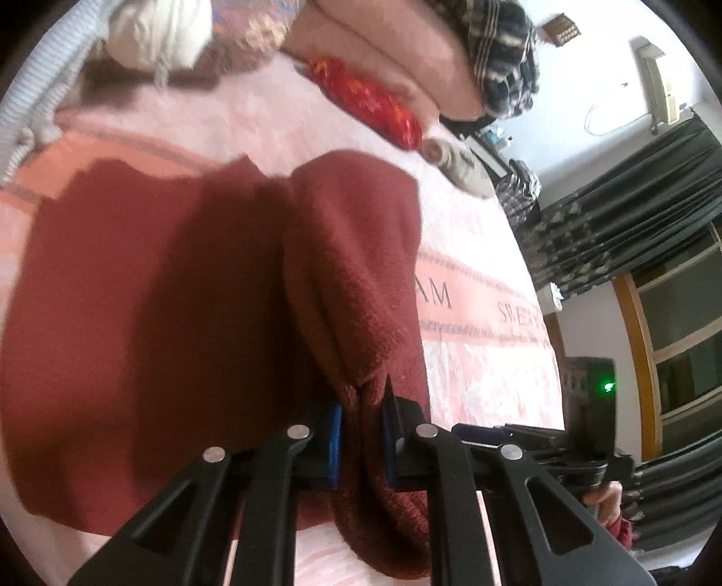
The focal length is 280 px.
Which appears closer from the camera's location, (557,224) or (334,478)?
(334,478)

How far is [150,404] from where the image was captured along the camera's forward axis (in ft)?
0.434

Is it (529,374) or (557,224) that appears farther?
(557,224)

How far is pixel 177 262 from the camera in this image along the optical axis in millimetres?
176

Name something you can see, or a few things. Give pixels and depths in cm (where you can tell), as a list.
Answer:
- plaid cloth (501,50)
- dark red knit garment (149,316): 15.1 cm
- pink blanket (474,370): 36.5 cm

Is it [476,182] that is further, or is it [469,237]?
[476,182]

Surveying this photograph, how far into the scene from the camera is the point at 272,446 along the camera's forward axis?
68 millimetres

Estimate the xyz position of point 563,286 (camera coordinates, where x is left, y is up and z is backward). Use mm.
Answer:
(-1695, 156, -1854)

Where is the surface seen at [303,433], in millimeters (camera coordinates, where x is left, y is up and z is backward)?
(17, -38, -75)

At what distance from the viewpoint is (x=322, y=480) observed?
0.206 ft

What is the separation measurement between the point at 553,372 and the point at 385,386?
735 mm

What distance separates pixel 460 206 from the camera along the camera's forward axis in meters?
0.567

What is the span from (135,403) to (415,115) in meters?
0.735

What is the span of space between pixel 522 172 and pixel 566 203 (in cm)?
69.6

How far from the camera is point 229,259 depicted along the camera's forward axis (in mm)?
204

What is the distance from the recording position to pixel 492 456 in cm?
6.6

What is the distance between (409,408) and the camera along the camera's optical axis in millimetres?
92

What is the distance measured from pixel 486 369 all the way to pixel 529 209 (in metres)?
2.197
